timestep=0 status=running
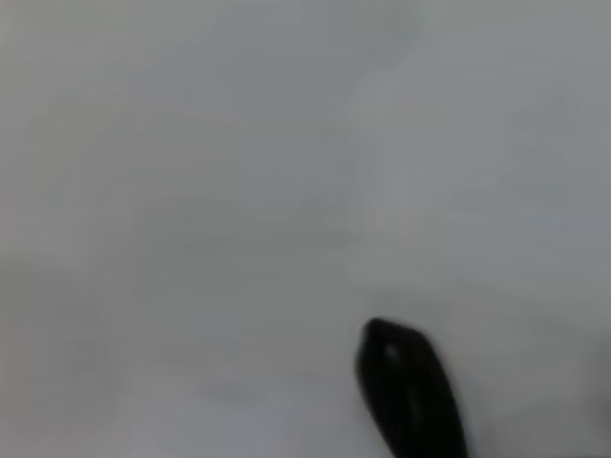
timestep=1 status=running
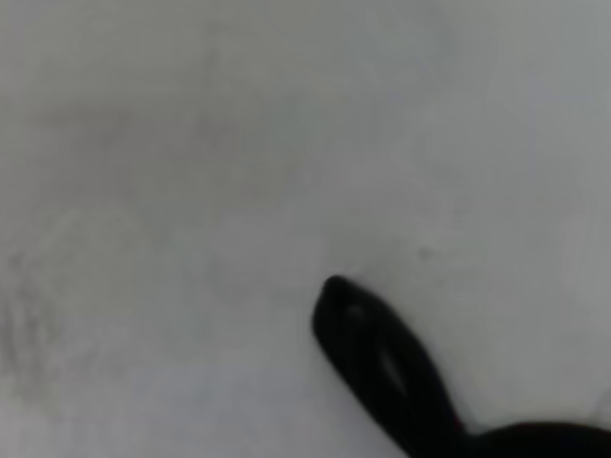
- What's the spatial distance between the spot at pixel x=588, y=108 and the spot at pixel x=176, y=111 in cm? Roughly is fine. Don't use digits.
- nine centimetres
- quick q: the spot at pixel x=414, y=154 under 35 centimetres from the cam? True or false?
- true
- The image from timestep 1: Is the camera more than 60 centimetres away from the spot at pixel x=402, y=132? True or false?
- false
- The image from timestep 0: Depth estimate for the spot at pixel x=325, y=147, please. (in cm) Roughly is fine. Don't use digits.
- twenty-nine centimetres
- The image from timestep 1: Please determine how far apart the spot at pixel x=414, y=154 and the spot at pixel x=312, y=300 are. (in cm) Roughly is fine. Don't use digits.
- four centimetres
